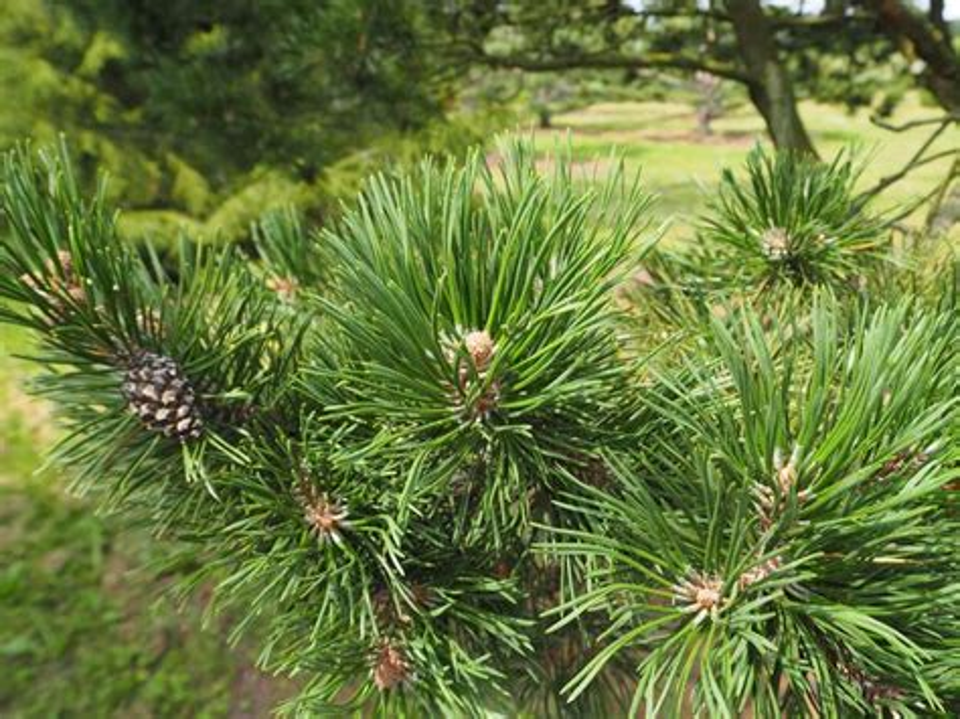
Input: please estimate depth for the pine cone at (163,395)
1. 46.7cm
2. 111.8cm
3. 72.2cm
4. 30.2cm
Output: 1. 46.7cm
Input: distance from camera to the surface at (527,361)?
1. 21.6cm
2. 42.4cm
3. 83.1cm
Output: 2. 42.4cm
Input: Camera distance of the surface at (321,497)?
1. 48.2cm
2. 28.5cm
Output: 1. 48.2cm
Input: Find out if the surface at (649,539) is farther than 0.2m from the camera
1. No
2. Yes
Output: 2. Yes
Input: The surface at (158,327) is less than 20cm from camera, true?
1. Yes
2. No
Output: 2. No
